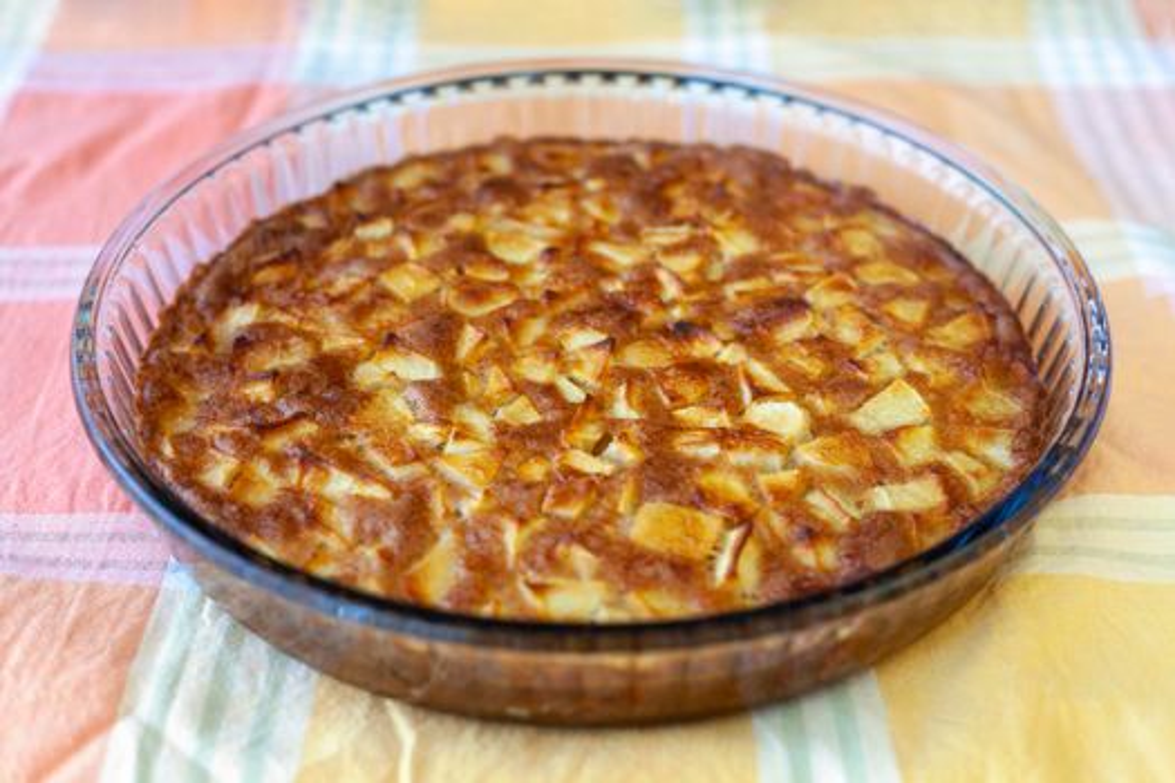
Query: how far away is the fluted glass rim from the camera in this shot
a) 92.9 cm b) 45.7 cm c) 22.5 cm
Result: b
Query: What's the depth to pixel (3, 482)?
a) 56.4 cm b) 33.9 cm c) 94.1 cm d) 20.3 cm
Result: a
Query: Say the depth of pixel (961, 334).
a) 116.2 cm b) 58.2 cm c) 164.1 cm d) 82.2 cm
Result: b
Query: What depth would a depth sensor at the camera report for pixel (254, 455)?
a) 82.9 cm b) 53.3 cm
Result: b
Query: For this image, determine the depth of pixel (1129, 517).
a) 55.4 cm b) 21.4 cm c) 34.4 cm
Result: a
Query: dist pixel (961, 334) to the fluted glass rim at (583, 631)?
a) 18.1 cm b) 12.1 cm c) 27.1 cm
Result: a
